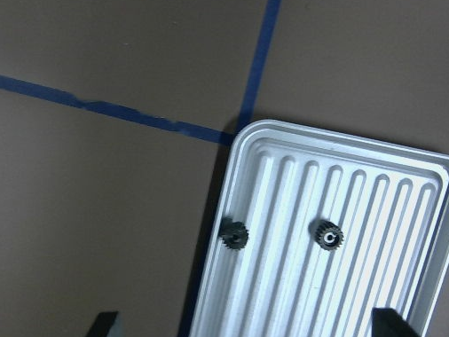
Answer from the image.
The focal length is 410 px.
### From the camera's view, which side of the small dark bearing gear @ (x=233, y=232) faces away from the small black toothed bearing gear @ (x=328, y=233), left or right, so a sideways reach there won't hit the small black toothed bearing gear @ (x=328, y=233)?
Left.

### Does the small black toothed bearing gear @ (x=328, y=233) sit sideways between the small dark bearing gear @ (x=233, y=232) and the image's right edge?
Yes.

